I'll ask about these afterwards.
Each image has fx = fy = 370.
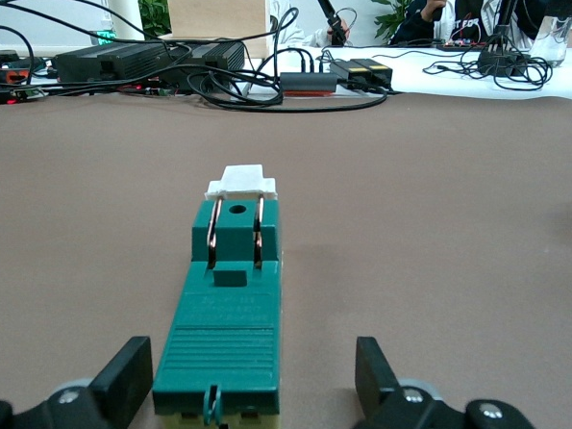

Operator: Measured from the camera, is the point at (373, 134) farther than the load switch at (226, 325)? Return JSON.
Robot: {"value": true}
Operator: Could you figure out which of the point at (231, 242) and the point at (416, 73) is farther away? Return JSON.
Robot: {"value": "point at (416, 73)"}
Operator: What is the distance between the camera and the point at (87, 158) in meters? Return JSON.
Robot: {"value_m": 0.376}
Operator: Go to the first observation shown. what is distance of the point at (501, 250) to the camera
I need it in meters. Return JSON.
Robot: {"value_m": 0.238}
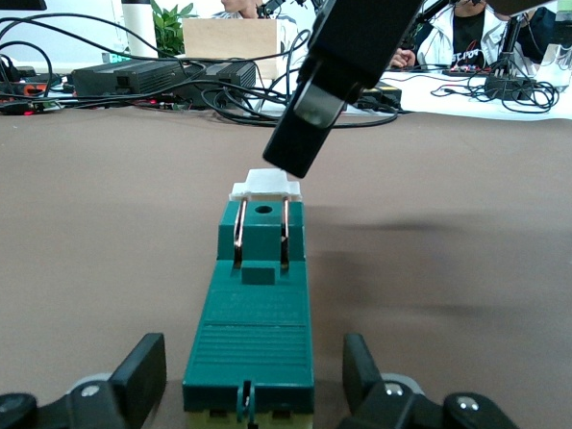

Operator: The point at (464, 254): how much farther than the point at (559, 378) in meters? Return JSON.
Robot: {"value_m": 0.085}
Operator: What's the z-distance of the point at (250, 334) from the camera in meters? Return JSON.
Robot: {"value_m": 0.137}
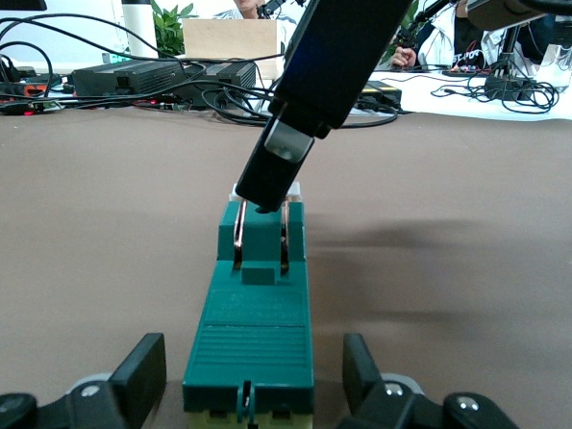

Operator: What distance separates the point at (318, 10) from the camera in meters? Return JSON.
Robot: {"value_m": 0.137}
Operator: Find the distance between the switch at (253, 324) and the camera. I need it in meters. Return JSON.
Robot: {"value_m": 0.142}
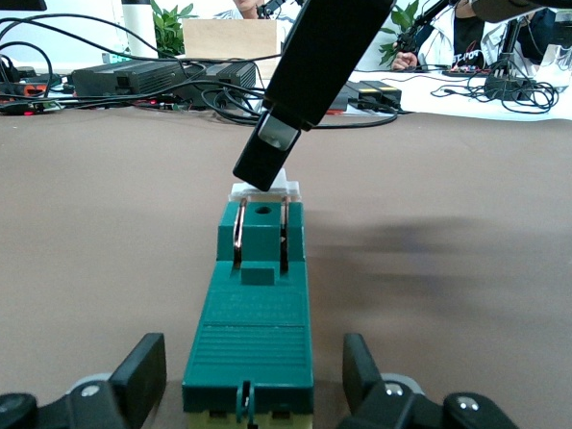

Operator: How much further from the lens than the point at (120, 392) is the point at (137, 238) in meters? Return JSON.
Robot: {"value_m": 0.140}
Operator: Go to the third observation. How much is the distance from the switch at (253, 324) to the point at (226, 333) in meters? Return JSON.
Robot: {"value_m": 0.011}
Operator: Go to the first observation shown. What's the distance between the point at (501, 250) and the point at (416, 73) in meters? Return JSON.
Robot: {"value_m": 0.635}
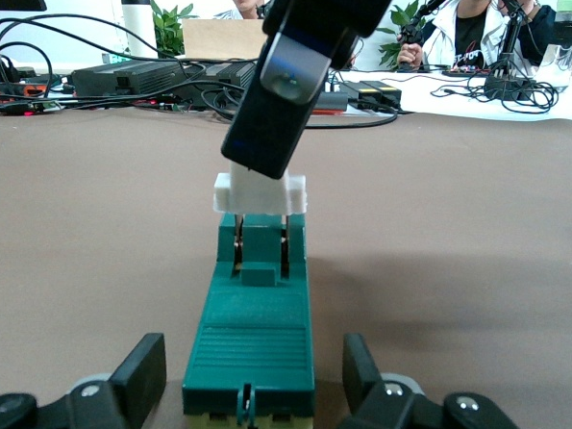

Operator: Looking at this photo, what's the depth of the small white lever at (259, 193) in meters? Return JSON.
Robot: {"value_m": 0.167}
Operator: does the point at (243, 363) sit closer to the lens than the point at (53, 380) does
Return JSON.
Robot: {"value": true}
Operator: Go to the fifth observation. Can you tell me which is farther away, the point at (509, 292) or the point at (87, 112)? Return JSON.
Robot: {"value": "point at (87, 112)"}
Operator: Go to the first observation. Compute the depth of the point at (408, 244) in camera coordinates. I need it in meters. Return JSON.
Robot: {"value_m": 0.243}
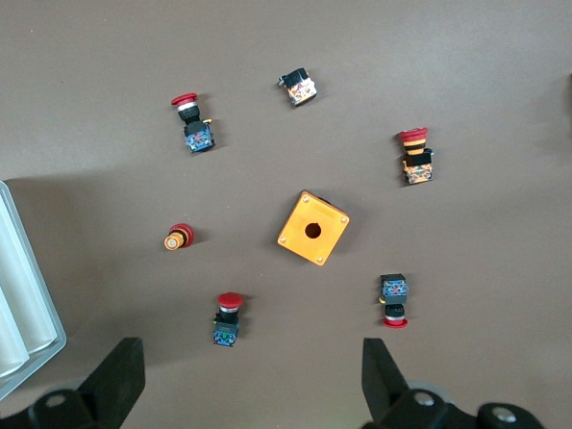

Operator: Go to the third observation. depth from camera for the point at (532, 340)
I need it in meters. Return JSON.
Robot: {"value_m": 0.174}
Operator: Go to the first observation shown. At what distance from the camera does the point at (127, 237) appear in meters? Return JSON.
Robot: {"value_m": 0.253}
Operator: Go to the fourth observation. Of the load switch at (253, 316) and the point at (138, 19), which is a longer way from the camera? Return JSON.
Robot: {"value": "point at (138, 19)"}
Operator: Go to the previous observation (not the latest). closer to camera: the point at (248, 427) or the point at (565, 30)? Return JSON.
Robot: {"value": "point at (248, 427)"}
